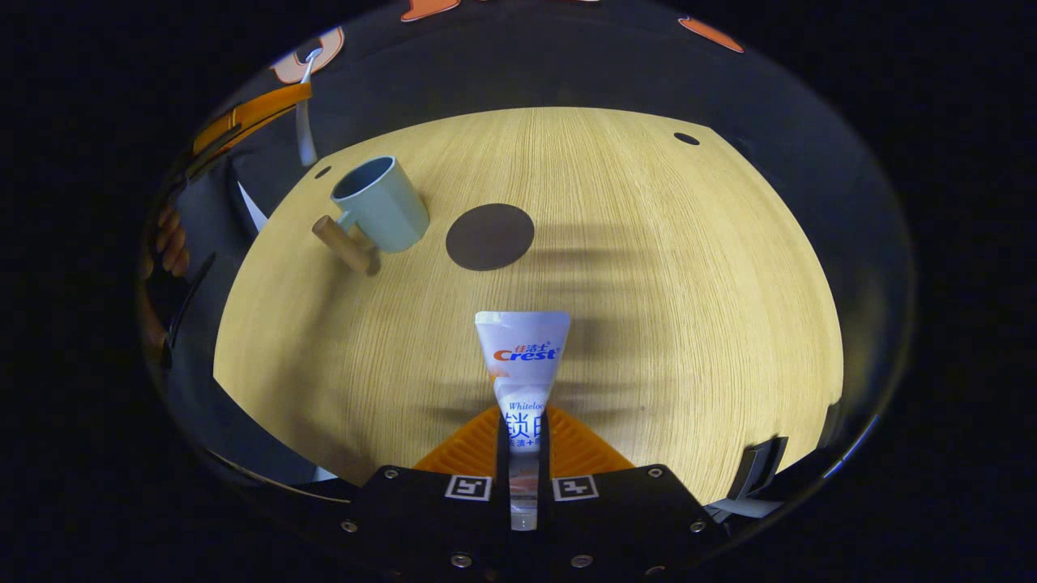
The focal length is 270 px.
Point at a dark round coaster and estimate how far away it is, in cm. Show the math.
Position in the image: (491, 231)
Endpoints: (446, 247), (533, 226)
Size in pixels = sqrt((533 - 446)**2 + (247 - 226)**2) = 89 px
True size ~ 8.3 cm
Depth = focal length * true size / size in pixels = 270 * 8.3 / 89 = 25.2 cm
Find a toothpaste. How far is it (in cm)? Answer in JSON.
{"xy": [520, 334], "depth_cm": 12.4}
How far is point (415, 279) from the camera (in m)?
0.226
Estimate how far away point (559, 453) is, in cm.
9.6
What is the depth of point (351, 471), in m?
0.164
